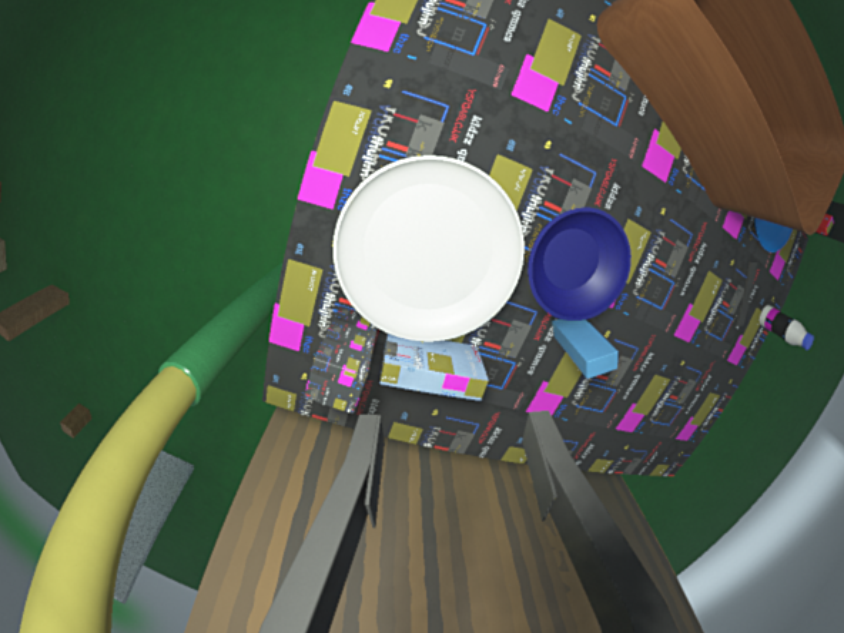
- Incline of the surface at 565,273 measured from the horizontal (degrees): 0
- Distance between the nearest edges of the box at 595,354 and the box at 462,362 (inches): 4.5
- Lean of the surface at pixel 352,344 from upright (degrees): 0
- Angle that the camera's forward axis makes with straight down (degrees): 23
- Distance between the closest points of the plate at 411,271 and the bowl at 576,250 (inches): 0.3
